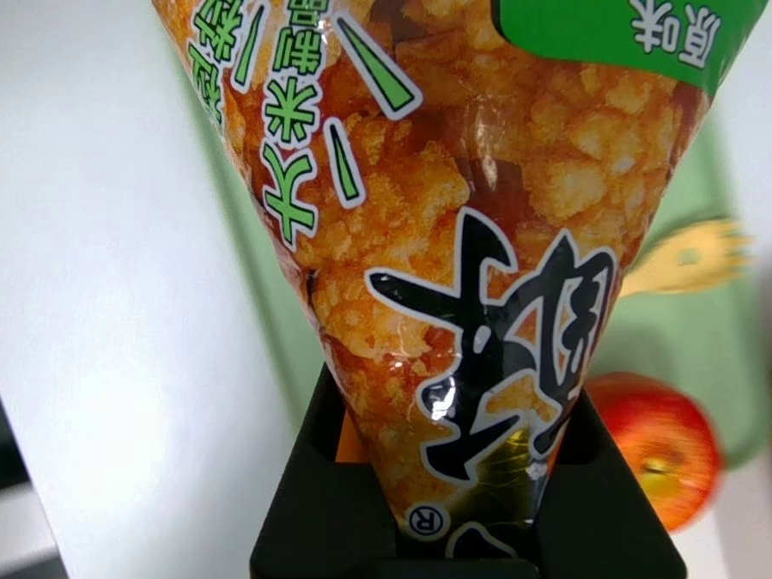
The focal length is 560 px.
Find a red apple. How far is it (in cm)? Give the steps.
Pixel: (660, 447)
Edge pixels: (627, 372), (705, 507)
Size in pixels = sqrt((705 - 627)^2 + (507 - 372)^2) = 156 px
Actual size ≈ 7.4 cm
Depth = focal length * actual size / size in pixels = 560 * 7.4 / 156 = 26.6 cm
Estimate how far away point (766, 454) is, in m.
0.353
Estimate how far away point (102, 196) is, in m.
0.293
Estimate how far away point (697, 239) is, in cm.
33.2
